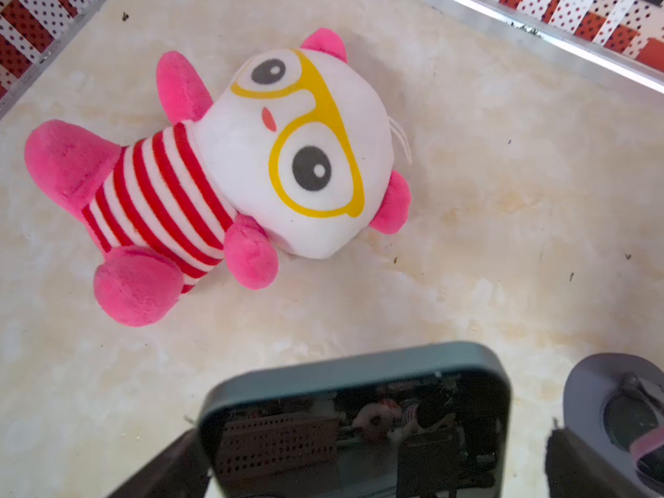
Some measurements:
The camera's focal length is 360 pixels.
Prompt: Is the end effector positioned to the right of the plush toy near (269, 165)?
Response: yes

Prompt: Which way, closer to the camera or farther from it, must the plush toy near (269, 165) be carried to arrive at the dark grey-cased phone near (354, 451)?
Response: closer

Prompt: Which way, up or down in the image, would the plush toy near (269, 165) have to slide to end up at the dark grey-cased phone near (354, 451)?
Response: down

